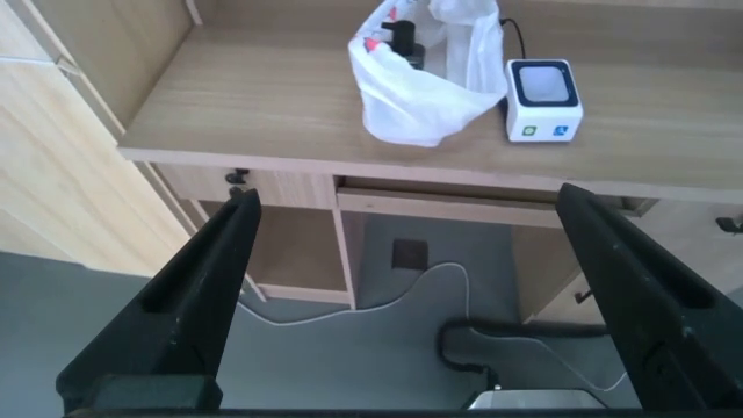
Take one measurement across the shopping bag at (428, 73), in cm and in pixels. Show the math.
Physical size ≈ 20.5 cm
Edge pixels: (353, 73), (504, 73)
Apparent size = 504 - 353 = 151 px
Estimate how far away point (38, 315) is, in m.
1.10
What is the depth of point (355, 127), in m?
0.54
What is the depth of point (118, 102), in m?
0.55
